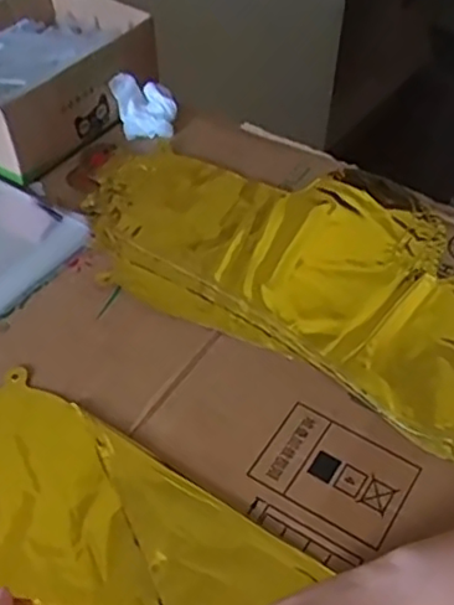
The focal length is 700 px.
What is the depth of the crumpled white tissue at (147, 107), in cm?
61.3
